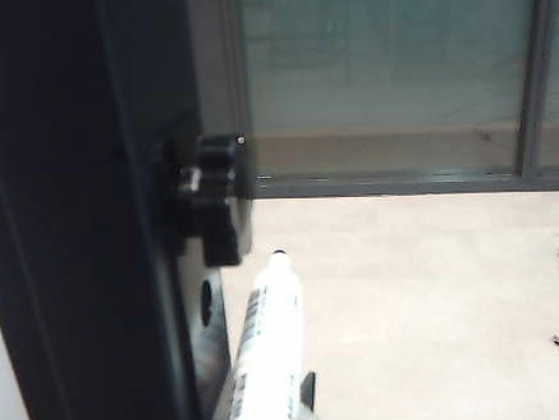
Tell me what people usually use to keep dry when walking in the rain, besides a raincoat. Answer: An umbrella
How much distance lies between pixel (326, 4) and the black knob @ (214, 192), point to point? (Unit: cm) Roughly is fine. Write numbers in words. Answer: one hundred ninety-nine centimetres
is the black knob @ (214, 192) closer than 3.9 centimetres to the camera
Reply YES or NO. Answer: NO
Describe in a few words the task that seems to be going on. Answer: Possibly holding a marker to write or draw
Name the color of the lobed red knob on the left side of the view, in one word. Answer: Black
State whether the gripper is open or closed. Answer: It's hard to tell, because the gripper's jaws can't be seen clearly in this view.
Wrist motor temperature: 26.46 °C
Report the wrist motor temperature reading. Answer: The wrist motor temperature is 26.46 °C.
Could you tell me how far apart pixel (151, 419) and pixel (45, 214) really are? (Unit: cm) Roughly is fine. Write numbers in words. Answer: four centimetres
